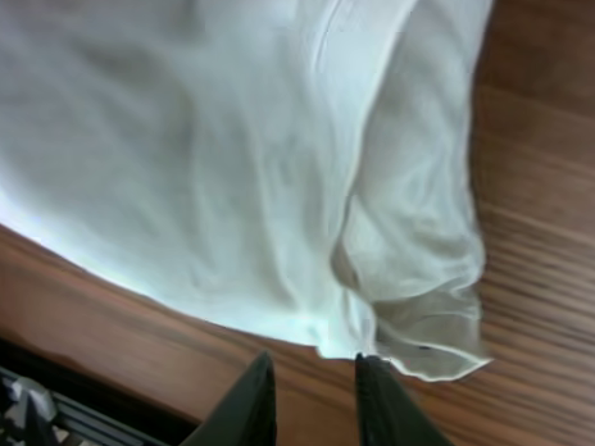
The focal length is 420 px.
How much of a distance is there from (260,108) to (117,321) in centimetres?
18.2

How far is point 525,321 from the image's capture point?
0.501ft

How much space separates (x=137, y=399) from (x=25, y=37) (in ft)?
0.799

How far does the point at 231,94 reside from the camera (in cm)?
13.8

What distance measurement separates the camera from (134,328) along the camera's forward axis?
0.254 metres

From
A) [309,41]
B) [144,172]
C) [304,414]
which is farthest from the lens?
[304,414]

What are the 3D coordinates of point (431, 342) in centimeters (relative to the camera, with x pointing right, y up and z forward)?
(5.4, -4.9, 16.5)

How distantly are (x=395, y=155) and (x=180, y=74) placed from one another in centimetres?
7.7

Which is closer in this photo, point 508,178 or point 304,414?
point 508,178

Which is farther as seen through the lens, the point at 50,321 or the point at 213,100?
the point at 50,321

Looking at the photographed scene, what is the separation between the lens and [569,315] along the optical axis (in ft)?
0.474

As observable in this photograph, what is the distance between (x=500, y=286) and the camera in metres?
0.149

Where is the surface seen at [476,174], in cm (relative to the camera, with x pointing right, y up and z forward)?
(5.8, 1.6, 13.1)

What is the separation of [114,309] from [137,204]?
10.3 cm

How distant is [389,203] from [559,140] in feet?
0.178

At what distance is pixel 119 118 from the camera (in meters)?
0.160

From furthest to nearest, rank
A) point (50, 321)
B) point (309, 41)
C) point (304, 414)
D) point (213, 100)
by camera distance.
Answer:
1. point (50, 321)
2. point (304, 414)
3. point (213, 100)
4. point (309, 41)

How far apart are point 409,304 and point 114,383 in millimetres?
240

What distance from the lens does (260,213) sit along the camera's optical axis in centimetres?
15.6

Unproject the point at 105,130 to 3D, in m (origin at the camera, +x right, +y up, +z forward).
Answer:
(-0.073, 0.036, 0.164)

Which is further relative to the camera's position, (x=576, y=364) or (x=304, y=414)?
(x=304, y=414)

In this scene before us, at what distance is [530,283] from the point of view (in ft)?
0.472

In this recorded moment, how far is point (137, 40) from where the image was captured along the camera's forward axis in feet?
0.462
